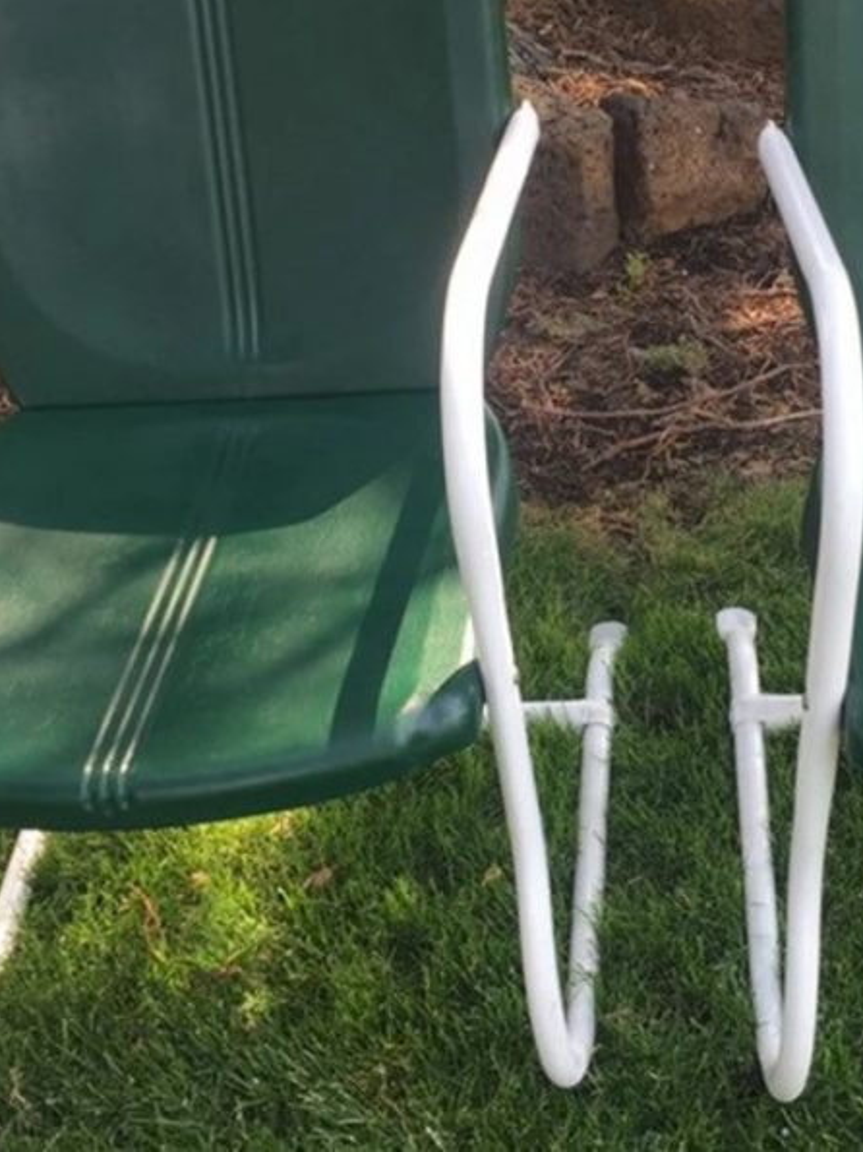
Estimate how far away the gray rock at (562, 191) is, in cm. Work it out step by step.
Opposite edges: (554, 88), (552, 278)
Actual span ≈ 29.2 cm
Apparent span = √((554 − 552)² + (278 − 88)²) = 190 px
Focal length ≈ 1950 px
Depth = focal length × actual span / apparent span = 1950 × 29.2 / 190 = 299.7 cm
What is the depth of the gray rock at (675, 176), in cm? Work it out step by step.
Opposite edges: (608, 118), (768, 118)
Actual span ≈ 25.0 cm
Apparent span = 768 − 608 = 160 px
Depth = focal length × actual span / apparent span = 1950 × 25.0 / 160 = 304.7 cm
